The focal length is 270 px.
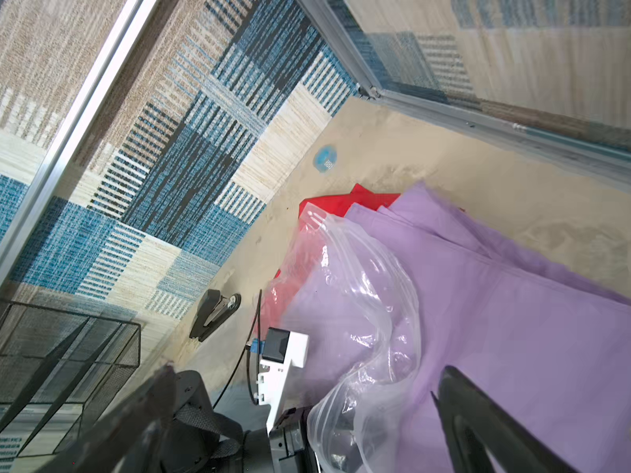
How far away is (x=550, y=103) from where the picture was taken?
0.277 meters

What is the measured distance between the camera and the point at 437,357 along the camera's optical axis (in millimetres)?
251

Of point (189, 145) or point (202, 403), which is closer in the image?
point (202, 403)

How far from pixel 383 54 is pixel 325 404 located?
513 mm

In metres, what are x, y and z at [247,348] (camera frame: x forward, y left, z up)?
(0.346, 0.089, -0.137)

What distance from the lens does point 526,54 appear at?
0.830ft

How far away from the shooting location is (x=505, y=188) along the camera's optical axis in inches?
12.12

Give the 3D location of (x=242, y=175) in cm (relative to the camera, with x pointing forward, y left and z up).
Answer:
(63.2, 17.6, 13.7)

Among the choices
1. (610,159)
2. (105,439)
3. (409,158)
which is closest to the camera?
(105,439)

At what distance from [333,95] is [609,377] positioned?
606 mm

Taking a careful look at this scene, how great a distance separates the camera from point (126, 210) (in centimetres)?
57.1

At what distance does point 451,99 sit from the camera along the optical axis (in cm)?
41.5

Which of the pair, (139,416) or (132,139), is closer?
(139,416)

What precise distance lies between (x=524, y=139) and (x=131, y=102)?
63.4 centimetres

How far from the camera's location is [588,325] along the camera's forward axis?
19.1cm

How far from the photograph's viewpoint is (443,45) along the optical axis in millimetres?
332

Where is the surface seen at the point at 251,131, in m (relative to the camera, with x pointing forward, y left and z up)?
(0.588, 0.145, 0.219)

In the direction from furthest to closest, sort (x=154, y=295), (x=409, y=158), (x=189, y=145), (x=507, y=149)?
(x=154, y=295) > (x=189, y=145) > (x=409, y=158) > (x=507, y=149)

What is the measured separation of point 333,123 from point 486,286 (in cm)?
48.4

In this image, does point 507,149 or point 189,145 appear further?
point 189,145

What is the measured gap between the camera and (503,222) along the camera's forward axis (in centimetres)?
29.6

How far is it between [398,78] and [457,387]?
0.534 meters

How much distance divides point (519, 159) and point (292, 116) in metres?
0.447
